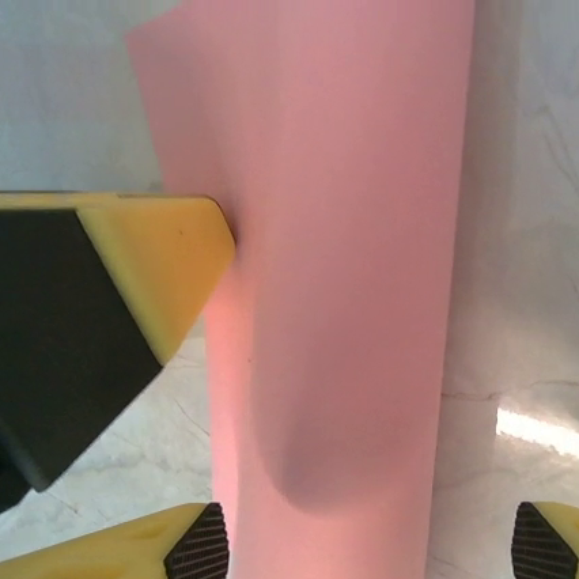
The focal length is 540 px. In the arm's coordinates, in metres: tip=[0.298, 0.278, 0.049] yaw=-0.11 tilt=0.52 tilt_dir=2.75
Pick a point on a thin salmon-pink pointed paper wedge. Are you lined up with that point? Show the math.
Thin salmon-pink pointed paper wedge: pixel (307, 112)
Spot straight below the gripper: (448, 430)
Gap right in the picture ≈ -0.029 m
Gap up in the picture ≈ 0.070 m
Picture right, in the arm's axes = (cos(yaw), sin(yaw)) = (cos(-0.11), sin(-0.11)) = (0.994, -0.110)
Picture up, in the arm's axes = (-sin(yaw), cos(yaw)) = (0.110, 0.994)
Move = gap right · picture right + gap up · picture up = -0.029 · (0.994, -0.110) + 0.070 · (0.110, 0.994) = (-0.021, 0.073) m
New position = tip + move = (0.298, 0.278) + (-0.021, 0.073) = (0.277, 0.351) m
Length of the move = √((-0.021)² + 0.073²) = 0.076 m
Lined up (within 0.02 m)? 0.076 ≥ 0.02, so no
